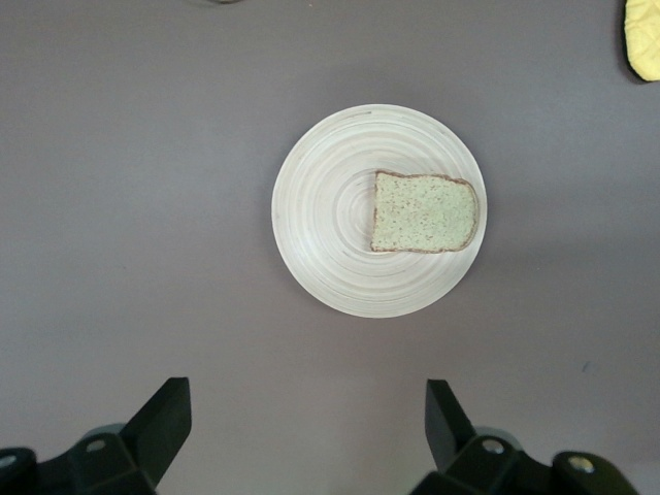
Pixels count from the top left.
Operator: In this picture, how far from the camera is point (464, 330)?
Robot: The depth of point (464, 330) is 63.0 centimetres.
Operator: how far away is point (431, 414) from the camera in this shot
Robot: In this image, the depth of point (431, 414) is roughly 14.7 centimetres.
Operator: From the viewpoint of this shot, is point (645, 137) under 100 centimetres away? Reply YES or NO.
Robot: YES
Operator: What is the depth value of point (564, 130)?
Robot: Measured from the camera, point (564, 130) is 56.9 centimetres away.
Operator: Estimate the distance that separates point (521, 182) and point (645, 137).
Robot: From point (521, 182) to point (645, 137) it is 17.7 centimetres.
